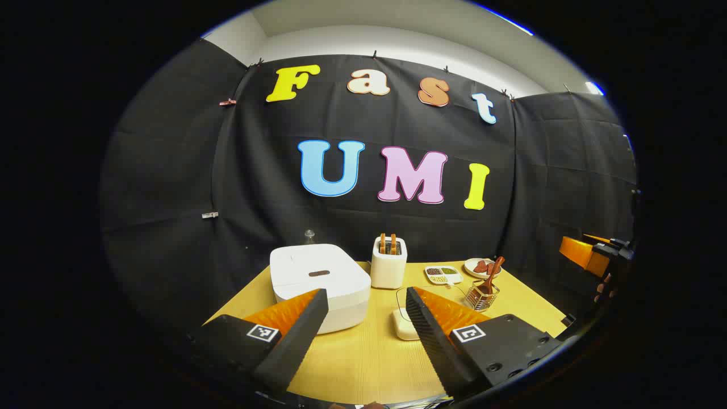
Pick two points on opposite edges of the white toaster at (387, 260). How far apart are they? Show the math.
Actual size ~ 12.2 cm
Edge pixels: (371, 259), (406, 263)
Size in the image = sqrt((406 - 371)**2 + (263 - 259)**2) = 35 px
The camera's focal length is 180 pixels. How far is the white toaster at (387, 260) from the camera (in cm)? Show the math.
Distance from the camera = focal length * actual size / size in the image = 180 * 12.2 / 35 = 62.7 cm
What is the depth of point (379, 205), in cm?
87.3
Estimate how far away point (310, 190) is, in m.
0.840
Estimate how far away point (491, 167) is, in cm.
87.2
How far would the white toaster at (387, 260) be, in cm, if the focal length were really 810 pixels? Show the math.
Distance from the camera = focal length * actual size / size in the image = 810 * 12.2 / 35 = 282.3 cm
